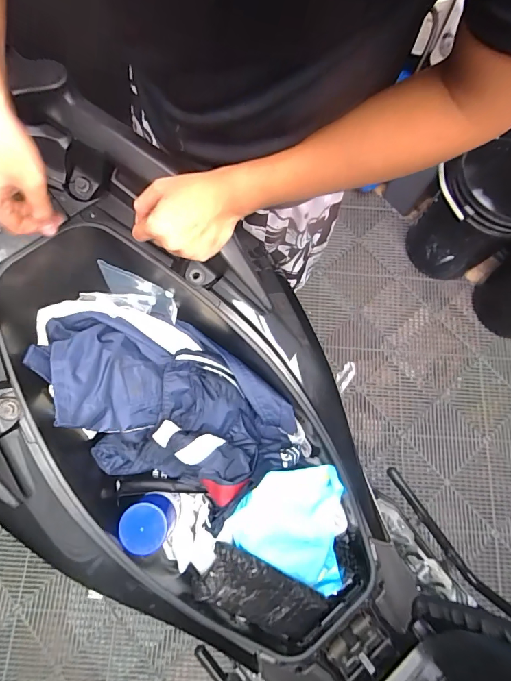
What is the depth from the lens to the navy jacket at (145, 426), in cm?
55.2
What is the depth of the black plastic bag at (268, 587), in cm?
58.0
